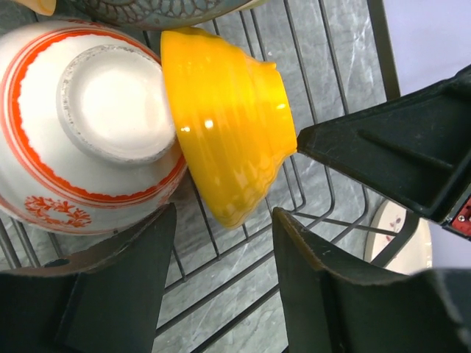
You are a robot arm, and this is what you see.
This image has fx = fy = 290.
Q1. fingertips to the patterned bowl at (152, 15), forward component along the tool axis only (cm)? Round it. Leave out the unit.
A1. 5

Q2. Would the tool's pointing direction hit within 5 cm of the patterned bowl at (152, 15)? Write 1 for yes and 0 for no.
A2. 0

